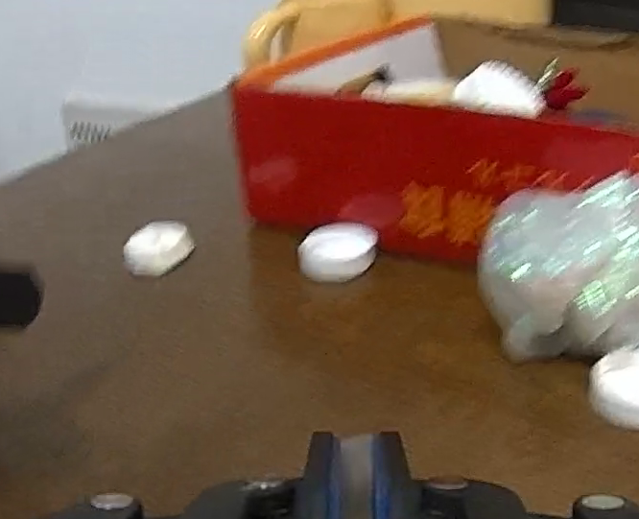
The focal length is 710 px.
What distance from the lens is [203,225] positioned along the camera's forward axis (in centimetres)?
35.6

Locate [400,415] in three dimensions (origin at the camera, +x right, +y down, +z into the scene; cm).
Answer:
(2.5, 4.8, 21.7)

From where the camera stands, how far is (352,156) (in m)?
0.297

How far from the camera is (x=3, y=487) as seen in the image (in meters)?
0.197

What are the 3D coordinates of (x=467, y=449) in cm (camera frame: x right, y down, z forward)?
(4.3, 5.5, 20.0)

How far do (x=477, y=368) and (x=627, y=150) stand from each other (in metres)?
0.093

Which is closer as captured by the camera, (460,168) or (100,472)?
(100,472)

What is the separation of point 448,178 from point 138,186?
21.3 centimetres

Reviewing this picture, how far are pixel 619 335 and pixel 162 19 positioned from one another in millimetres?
1042

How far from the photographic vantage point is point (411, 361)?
0.241 metres

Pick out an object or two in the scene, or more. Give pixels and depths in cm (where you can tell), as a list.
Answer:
- glittery bag (583, 271): 20.1 cm
- open red cardboard box (545, 176)

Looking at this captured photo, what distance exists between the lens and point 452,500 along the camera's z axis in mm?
93

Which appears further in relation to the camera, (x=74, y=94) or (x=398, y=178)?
(x=74, y=94)

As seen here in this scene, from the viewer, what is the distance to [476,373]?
0.762 feet

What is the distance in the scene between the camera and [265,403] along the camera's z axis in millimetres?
228

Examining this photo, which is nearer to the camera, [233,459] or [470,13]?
[233,459]

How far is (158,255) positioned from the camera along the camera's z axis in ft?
1.025

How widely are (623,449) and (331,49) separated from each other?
0.884ft
